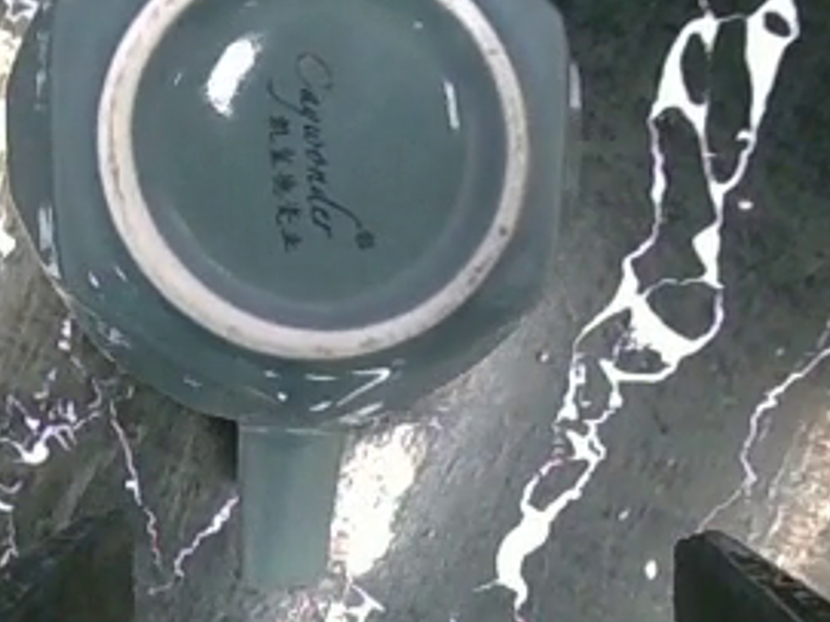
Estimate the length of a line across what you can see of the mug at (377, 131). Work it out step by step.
Physical size ≈ 6.5 cm
Opposite edges: (82, 326), (555, 14)
Size in pixels = sqrt((555 - 82)^2 + (326 - 14)^2) = 567 px
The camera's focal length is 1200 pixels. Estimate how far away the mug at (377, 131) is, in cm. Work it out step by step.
Depth = focal length * physical size / size in pixels = 1200 * 6.5 / 567 = 13.8 cm
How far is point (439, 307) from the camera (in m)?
0.137
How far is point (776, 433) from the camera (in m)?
0.269
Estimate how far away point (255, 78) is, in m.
0.127
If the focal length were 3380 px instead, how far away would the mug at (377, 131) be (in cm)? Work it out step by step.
Depth = focal length * physical size / size in pixels = 3380 * 6.5 / 567 = 38.7 cm
